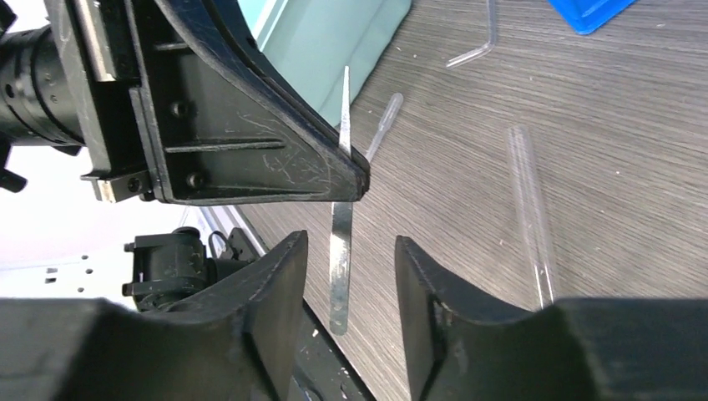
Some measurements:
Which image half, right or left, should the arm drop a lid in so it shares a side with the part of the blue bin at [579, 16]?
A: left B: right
B
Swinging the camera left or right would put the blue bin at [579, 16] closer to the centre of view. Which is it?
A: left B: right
B
